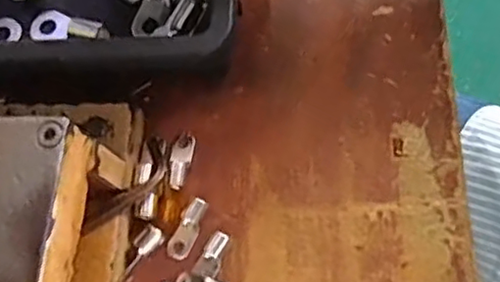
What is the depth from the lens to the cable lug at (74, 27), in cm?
36.4
